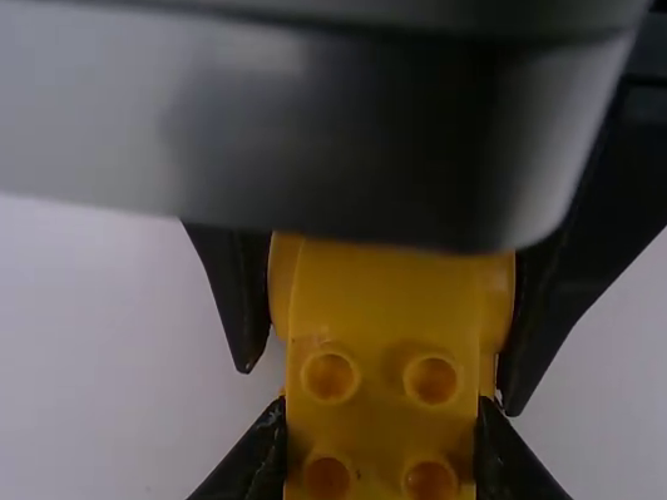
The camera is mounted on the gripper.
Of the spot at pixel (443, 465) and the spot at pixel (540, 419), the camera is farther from the spot at pixel (540, 419).
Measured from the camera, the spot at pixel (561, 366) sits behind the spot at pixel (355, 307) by 4.5 centimeters.
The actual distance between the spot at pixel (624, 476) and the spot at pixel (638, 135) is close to 10.2 centimeters.
